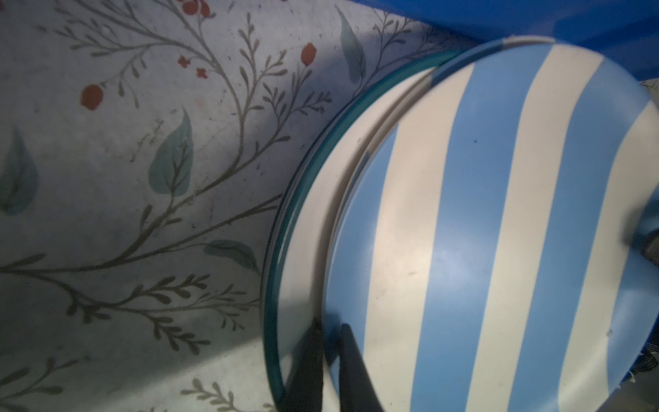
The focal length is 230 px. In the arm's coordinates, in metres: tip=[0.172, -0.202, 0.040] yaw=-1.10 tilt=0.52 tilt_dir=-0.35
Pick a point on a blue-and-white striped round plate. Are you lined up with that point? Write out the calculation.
Blue-and-white striped round plate: at (493, 290)
Spot straight below the gripper: (304, 302)
Offset right in the image ≈ 0.087 m
Offset up in the image ≈ 0.007 m
Image right, in the arm's axes = (cos(yaw), sin(yaw)) = (cos(-1.10), sin(-1.10)) = (0.454, -0.891)
Image up, in the arm's axes = (-sin(yaw), cos(yaw)) = (0.891, 0.454)
Move = offset right * image right + offset up * image up = 0.087 * (0.454, -0.891) + 0.007 * (0.891, 0.454) = (0.046, -0.074) m
Target = tip + move = (0.172, -0.202) + (0.046, -0.074) = (0.218, -0.276) m
Distance to move = sqrt(0.046^2 + (-0.074)^2) = 0.087 m
Lined up (within 0.02 m)? 0.087 >= 0.02, so no
